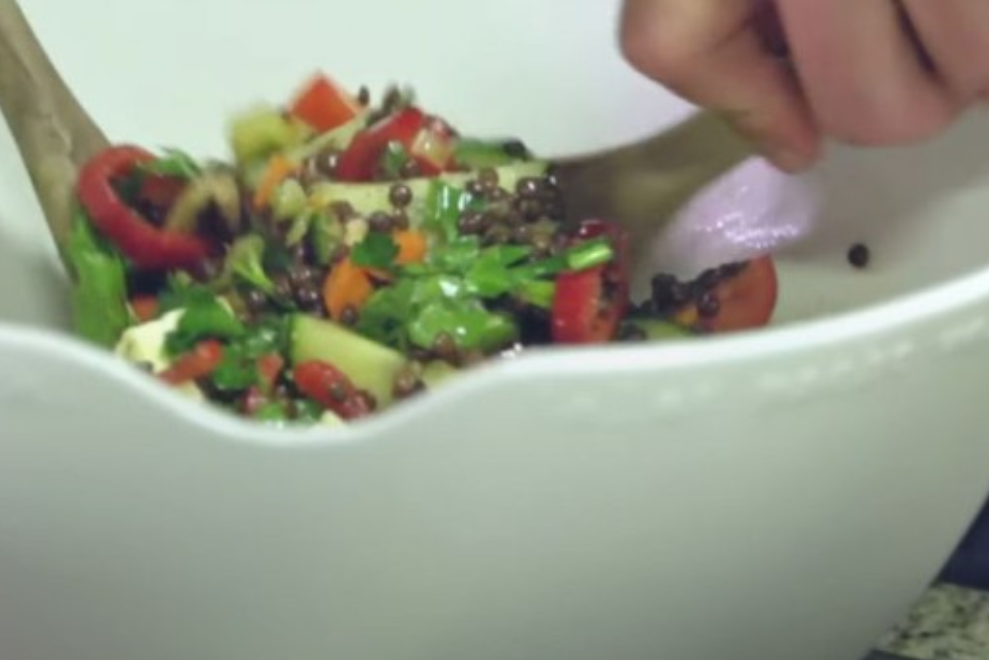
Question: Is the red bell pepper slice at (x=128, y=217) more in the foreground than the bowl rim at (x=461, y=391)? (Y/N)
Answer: N

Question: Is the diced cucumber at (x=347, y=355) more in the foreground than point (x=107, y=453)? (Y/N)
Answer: N

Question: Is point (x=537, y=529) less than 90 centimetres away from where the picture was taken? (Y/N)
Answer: Y

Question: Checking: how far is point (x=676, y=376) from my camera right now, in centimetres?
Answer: Roughly 57.4 centimetres

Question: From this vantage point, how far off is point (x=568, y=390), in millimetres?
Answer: Roughly 568 millimetres

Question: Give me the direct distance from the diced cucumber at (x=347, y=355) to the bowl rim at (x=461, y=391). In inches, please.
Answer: Roughly 5.6 inches

